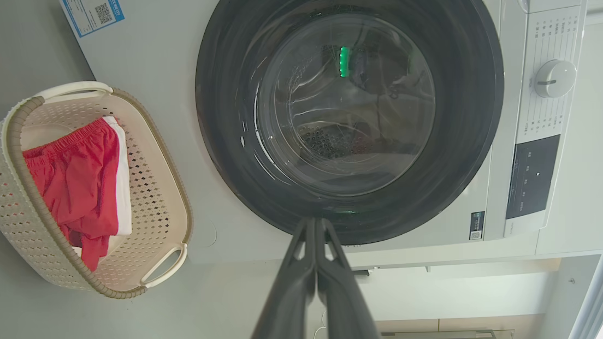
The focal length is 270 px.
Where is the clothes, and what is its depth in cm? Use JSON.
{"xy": [78, 189], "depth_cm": 36.1}
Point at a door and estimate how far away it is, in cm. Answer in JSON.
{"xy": [223, 123], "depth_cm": 42.2}
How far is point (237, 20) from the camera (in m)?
0.348
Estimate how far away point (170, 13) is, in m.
0.401
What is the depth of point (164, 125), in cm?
49.0
